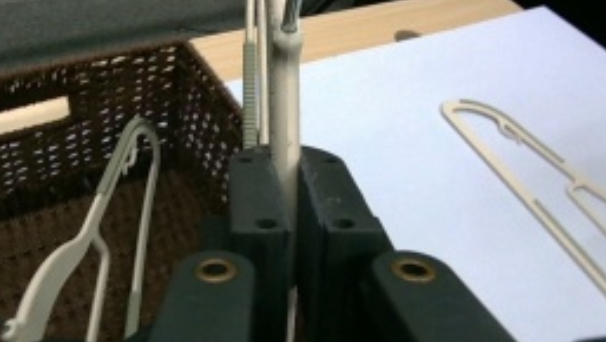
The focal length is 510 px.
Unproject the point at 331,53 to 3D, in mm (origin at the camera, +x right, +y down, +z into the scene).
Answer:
(32, -140, 610)

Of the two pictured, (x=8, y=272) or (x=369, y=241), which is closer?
(x=369, y=241)

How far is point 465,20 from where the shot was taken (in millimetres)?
717

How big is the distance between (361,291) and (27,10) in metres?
1.66

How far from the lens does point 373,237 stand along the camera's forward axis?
7.9 cm

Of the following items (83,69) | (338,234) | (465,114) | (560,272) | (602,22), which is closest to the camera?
(338,234)

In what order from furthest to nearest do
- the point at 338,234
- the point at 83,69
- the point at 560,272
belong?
the point at 560,272, the point at 83,69, the point at 338,234

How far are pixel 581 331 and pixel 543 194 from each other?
0.444ft

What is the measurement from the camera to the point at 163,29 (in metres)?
1.51

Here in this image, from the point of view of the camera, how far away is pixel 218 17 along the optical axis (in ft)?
5.25

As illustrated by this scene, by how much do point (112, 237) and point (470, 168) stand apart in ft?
1.11

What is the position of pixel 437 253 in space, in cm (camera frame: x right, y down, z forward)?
(10.8, 6.7, 43.8)

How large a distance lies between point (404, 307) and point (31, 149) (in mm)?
335

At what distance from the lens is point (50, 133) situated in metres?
0.33

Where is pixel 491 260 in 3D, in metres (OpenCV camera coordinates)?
(0.154, 0.074, 0.448)

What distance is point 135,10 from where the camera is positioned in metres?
1.53

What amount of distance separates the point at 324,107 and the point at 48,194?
273mm

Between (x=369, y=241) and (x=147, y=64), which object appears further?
(x=147, y=64)

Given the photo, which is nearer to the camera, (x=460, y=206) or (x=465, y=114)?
(x=460, y=206)

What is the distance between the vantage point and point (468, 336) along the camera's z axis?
61mm

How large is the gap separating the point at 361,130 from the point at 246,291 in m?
0.45

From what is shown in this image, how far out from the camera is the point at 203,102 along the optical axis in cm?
34.1

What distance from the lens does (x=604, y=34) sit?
1.09 metres
